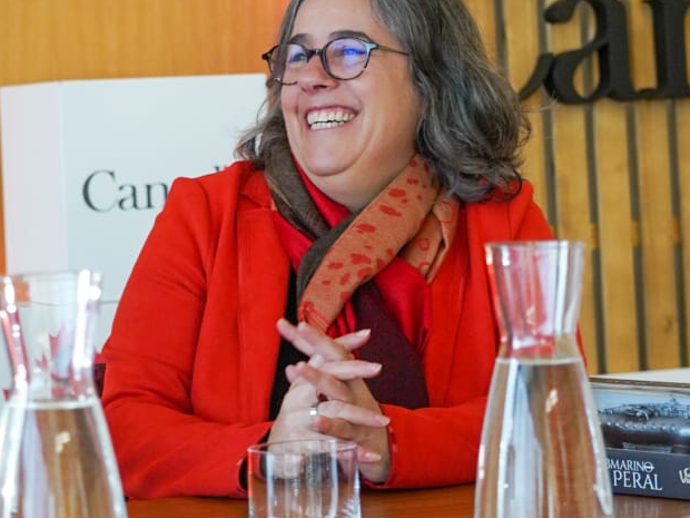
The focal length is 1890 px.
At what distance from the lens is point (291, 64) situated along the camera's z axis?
120 inches

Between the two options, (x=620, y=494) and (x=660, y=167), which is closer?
(x=620, y=494)

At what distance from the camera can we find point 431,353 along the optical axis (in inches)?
110

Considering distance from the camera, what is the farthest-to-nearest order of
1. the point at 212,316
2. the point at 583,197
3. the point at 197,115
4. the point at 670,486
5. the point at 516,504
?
the point at 583,197, the point at 197,115, the point at 212,316, the point at 670,486, the point at 516,504

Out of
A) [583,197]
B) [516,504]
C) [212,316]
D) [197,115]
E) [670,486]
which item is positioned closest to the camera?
[516,504]

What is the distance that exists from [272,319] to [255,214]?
0.21 metres

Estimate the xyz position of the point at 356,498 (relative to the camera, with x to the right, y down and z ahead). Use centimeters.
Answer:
(1, 23, 184)

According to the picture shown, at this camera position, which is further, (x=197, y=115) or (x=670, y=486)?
(x=197, y=115)

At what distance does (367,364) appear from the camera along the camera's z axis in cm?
221

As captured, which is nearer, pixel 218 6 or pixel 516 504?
pixel 516 504

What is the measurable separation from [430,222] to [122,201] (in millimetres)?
1862

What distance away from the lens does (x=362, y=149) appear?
2.97 m

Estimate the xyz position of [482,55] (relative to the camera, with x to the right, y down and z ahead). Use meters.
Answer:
(0.22, -0.33, 3.12)

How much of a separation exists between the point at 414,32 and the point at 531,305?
157 cm

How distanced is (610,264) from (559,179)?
0.31 metres

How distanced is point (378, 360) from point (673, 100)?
129 inches

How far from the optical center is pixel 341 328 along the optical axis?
276 centimetres

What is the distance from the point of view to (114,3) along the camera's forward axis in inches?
207

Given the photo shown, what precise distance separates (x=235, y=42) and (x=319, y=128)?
2494 mm

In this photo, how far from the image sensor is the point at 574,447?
1.55 m

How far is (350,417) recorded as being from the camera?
2.20m

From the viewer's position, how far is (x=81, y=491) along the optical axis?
136cm

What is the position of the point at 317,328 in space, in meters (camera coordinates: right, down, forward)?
(-0.04, 0.10, 2.71)
